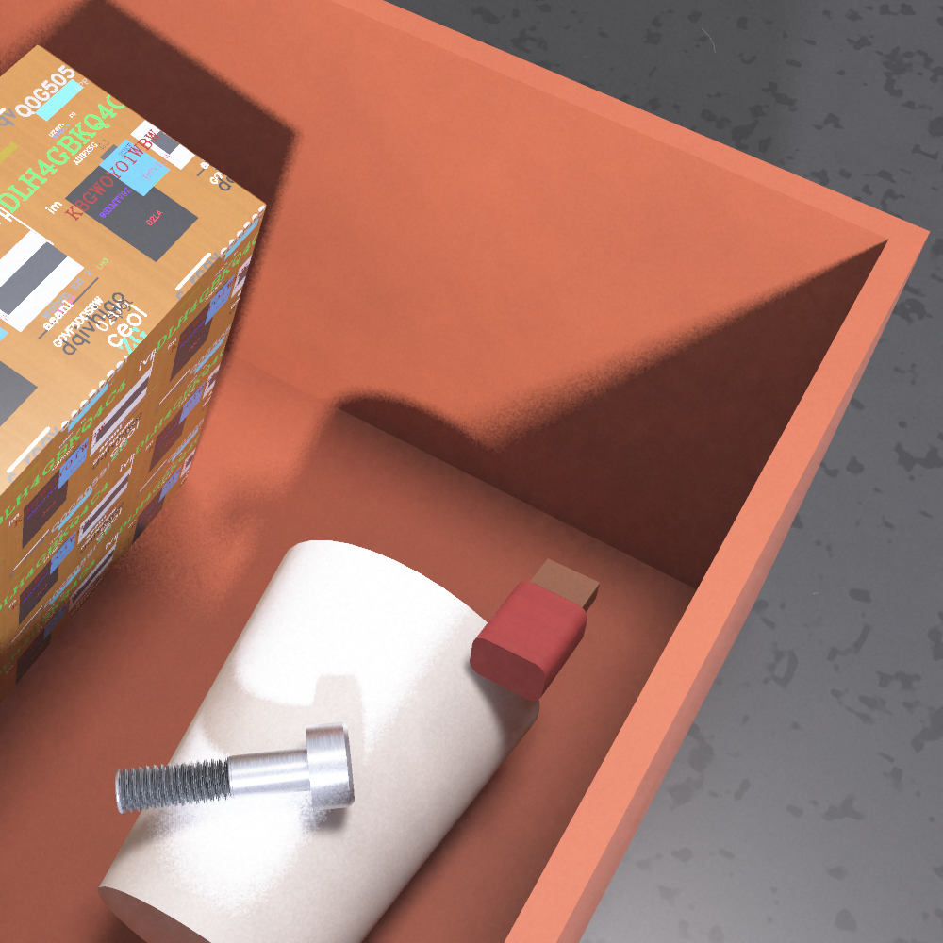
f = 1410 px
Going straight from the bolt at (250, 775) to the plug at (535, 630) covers 0.075 m.
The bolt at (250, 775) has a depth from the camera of 0.310 m.
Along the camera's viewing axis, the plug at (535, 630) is 0.337 m out.
